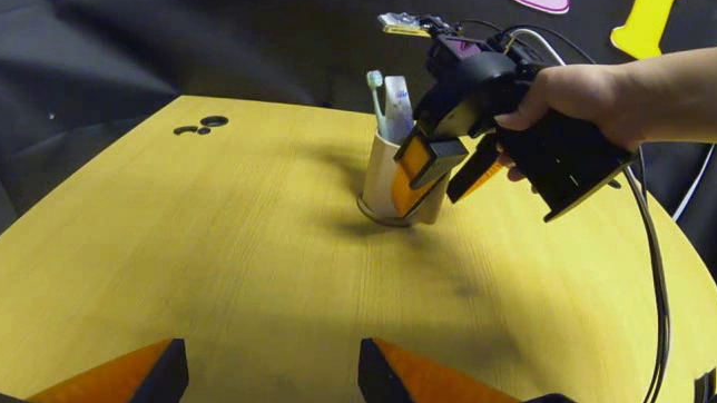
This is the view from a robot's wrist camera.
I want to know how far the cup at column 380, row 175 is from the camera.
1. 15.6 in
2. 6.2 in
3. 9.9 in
1
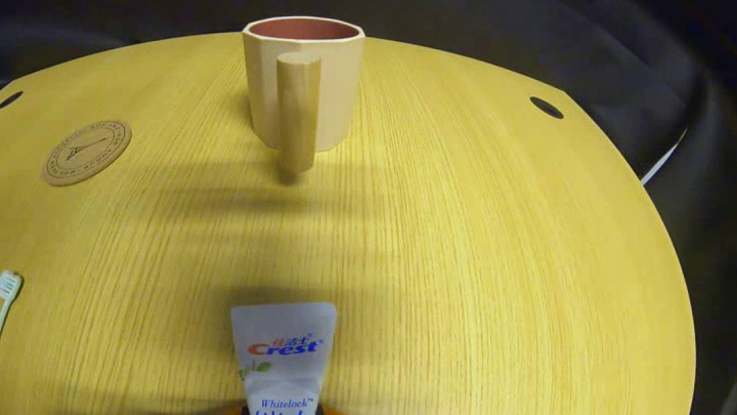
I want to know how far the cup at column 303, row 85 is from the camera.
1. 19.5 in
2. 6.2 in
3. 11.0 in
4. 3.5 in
2
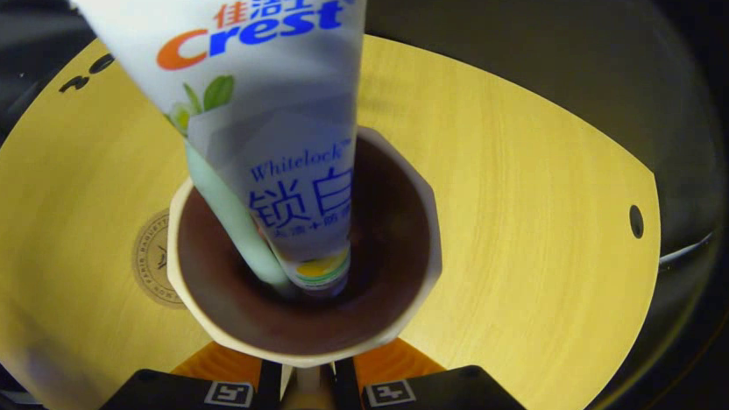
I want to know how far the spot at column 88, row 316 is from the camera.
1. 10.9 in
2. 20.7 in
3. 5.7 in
3
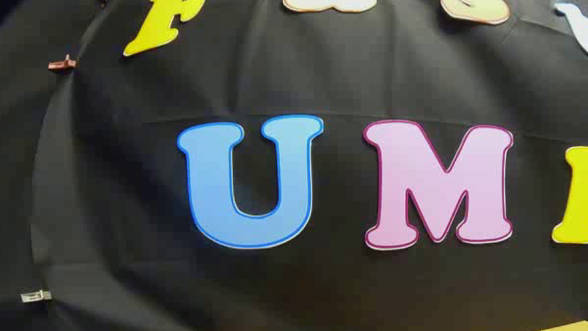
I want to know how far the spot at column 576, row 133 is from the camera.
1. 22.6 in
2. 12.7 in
1
